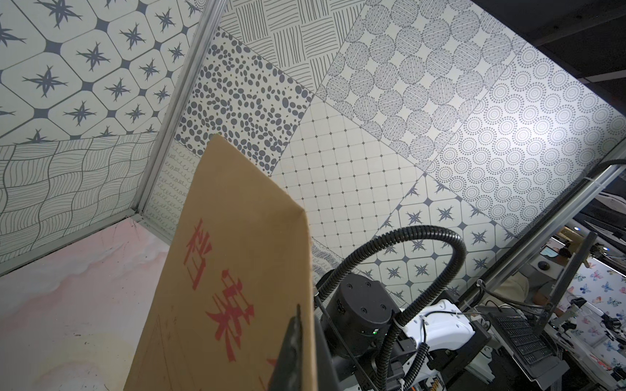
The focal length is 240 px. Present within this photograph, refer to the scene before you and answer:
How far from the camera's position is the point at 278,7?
24.23 inches

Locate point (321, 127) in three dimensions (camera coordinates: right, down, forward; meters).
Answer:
(0.021, -0.176, 0.674)

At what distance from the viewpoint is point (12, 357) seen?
39.6cm

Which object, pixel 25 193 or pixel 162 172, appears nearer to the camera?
pixel 25 193

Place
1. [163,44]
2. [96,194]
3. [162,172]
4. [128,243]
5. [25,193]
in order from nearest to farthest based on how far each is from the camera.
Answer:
[25,193] → [163,44] → [96,194] → [128,243] → [162,172]

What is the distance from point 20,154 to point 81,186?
16.9cm

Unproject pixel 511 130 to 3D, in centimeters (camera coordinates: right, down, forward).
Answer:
(48.4, -15.1, 61.7)

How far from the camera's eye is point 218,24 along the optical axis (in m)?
0.650

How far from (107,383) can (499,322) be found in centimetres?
91.7

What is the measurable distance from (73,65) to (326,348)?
607 millimetres

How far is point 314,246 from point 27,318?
0.641 metres

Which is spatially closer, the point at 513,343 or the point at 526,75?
the point at 526,75

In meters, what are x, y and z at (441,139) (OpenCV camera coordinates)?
(0.329, -0.136, 0.642)

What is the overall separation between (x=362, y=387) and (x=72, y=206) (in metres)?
0.737

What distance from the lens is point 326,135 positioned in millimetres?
678

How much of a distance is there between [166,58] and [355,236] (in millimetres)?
679

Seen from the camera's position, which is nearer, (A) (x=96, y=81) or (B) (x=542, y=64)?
(A) (x=96, y=81)

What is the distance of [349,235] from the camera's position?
2.466 ft

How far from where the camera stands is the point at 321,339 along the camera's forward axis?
81 mm

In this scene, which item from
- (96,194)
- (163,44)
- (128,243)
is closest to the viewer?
(163,44)

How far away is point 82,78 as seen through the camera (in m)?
0.439

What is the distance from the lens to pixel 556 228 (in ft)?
2.129

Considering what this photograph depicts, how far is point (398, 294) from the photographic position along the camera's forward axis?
0.790m
